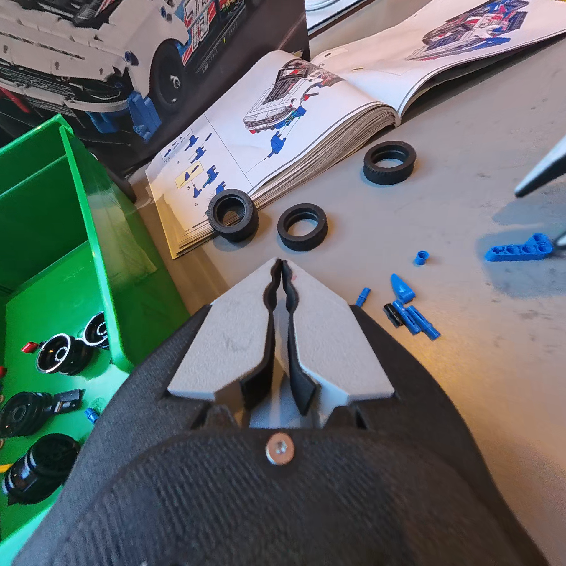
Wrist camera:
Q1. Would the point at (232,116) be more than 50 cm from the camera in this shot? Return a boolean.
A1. false

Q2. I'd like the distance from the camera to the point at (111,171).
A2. About 27.4 cm.

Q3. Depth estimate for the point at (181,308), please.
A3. About 19.0 cm.

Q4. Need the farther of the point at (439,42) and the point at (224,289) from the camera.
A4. The farther one is the point at (439,42).

